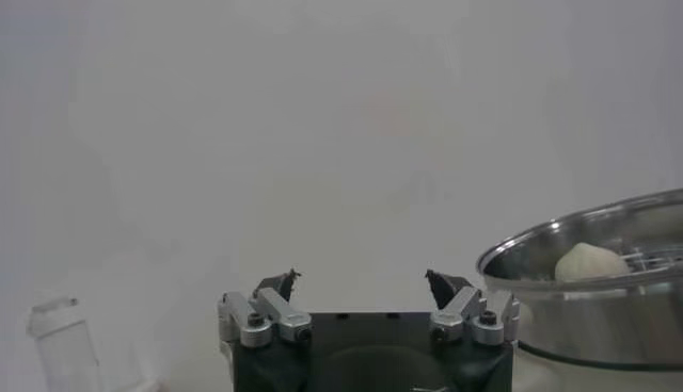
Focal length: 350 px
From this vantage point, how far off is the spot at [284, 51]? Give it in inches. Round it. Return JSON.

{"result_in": 25}

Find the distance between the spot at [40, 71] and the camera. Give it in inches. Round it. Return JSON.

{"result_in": 23}

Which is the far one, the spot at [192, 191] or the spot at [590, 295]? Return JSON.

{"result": "spot at [192, 191]"}

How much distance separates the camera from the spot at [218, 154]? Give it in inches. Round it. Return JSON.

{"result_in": 25}

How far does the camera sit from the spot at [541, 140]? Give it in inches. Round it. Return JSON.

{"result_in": 26}

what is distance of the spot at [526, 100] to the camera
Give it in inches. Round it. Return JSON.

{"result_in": 26}

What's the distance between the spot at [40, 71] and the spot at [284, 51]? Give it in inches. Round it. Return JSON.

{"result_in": 16}

